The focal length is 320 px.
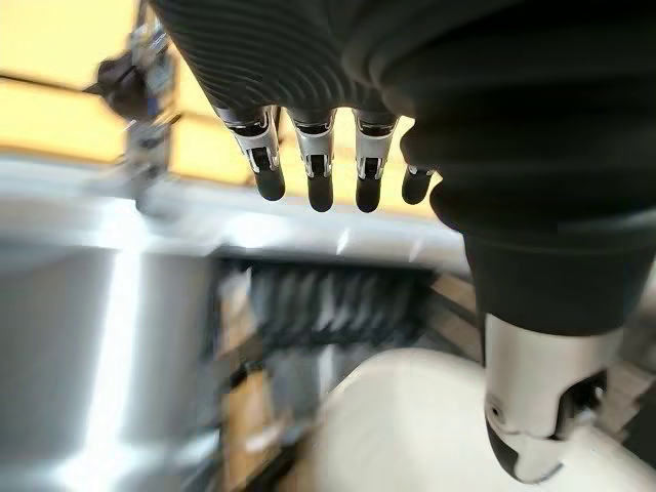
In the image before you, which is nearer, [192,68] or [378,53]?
[378,53]

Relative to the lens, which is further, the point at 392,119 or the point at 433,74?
the point at 392,119

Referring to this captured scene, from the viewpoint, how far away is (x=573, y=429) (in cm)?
7.8

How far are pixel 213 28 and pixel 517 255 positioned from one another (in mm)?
73

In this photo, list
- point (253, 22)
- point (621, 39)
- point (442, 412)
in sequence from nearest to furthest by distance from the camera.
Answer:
point (621, 39)
point (253, 22)
point (442, 412)

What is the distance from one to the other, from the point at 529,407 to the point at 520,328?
25 millimetres

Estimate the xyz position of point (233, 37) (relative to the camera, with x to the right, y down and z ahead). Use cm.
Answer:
(-2.0, -4.5, 6.4)

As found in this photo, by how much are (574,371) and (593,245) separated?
33 mm

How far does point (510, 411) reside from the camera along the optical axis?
8.3cm

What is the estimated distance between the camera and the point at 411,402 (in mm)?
208

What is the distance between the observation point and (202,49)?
0.07 meters

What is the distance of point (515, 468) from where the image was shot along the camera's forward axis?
0.311ft

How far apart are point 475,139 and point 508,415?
0.07 metres

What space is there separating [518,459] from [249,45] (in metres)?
0.12

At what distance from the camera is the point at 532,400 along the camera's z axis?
7.7cm

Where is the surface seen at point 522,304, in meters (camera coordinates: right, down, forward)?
(0.039, 0.008, 0.066)

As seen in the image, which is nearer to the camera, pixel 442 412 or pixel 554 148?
pixel 554 148

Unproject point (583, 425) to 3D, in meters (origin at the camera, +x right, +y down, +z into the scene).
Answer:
(0.060, 0.039, 0.076)

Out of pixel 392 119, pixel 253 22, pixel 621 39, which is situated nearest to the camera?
pixel 621 39

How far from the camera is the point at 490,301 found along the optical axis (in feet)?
0.23

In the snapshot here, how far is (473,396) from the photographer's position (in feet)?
0.63

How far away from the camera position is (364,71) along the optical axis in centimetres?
6.2
